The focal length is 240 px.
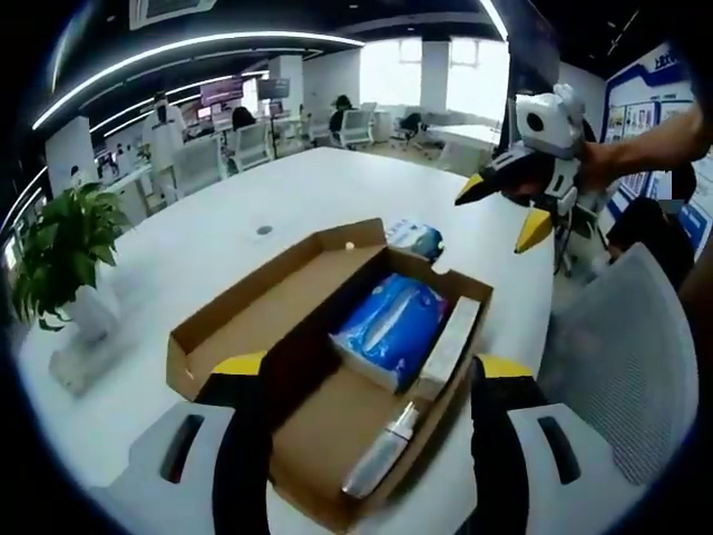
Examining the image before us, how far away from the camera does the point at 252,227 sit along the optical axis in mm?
531

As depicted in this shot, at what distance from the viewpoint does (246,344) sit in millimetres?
216

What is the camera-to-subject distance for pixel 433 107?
13.229 ft

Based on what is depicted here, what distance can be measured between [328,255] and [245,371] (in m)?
0.308

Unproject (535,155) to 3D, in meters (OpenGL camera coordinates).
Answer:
(0.203, 0.125, -0.210)

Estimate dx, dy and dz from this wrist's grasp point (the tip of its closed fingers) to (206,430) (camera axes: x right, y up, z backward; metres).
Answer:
(-0.045, -0.001, 0.081)

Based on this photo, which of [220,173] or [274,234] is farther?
[220,173]

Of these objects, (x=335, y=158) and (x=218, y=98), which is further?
(x=218, y=98)

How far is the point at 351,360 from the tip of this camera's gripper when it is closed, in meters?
0.143

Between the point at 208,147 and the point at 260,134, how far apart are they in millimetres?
1029

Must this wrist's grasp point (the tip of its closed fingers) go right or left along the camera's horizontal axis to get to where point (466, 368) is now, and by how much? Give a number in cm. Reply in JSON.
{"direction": "right", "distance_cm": 9.4}

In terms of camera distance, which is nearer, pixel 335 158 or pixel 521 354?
pixel 521 354

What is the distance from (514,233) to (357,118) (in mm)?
3121

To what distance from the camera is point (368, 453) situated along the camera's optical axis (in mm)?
167

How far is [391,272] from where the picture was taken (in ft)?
1.072

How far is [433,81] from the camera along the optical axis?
3.737m

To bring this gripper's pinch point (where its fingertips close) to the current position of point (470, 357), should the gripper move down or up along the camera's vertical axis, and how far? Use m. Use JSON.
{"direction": "down", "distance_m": 0.044}

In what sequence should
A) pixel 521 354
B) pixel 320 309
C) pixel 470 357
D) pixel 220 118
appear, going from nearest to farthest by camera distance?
1. pixel 470 357
2. pixel 320 309
3. pixel 521 354
4. pixel 220 118

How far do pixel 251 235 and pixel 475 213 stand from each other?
0.570 meters

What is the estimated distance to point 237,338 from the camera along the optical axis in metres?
0.237

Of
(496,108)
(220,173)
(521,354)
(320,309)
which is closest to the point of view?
(320,309)

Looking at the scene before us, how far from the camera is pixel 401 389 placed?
24.1cm

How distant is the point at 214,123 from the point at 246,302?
3.453m

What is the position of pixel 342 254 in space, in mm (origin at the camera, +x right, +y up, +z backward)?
(-36, 7, -358)

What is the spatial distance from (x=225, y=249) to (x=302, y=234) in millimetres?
183

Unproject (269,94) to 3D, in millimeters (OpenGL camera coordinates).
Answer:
(-1503, 2548, -2765)

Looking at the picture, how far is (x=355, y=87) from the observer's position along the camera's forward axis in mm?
4708
